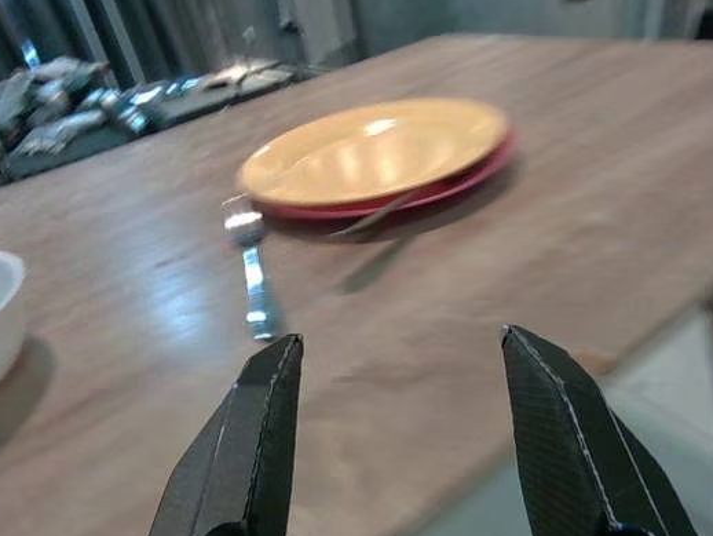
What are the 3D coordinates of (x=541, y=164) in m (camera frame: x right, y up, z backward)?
(0.135, 0.075, -0.407)

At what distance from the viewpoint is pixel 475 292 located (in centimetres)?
28.6

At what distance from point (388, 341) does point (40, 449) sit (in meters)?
0.163

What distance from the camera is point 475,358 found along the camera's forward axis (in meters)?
0.244

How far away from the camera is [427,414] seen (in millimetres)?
223

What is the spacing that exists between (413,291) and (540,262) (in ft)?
0.229

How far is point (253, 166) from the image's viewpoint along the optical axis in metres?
0.476

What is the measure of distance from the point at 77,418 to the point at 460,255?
0.701 ft

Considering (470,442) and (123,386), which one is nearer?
(470,442)

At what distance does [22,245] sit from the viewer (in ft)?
1.598

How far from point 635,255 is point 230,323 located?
0.712ft

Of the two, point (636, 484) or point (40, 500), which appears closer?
point (636, 484)

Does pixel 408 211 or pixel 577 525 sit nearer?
pixel 577 525

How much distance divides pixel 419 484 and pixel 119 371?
171 millimetres

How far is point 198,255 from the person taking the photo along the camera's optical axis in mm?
386

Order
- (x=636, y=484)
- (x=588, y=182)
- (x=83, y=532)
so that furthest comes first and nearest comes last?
(x=588, y=182), (x=83, y=532), (x=636, y=484)

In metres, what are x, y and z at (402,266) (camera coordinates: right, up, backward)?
(0.027, 0.001, -0.321)

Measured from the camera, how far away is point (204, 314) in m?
0.318

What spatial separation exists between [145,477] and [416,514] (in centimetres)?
11.0

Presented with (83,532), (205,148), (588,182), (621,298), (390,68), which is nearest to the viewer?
(83,532)

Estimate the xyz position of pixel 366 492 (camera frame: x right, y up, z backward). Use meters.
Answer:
(0.004, -0.080, -0.196)

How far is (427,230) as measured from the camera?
352 mm

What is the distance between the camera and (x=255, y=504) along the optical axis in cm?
6.7
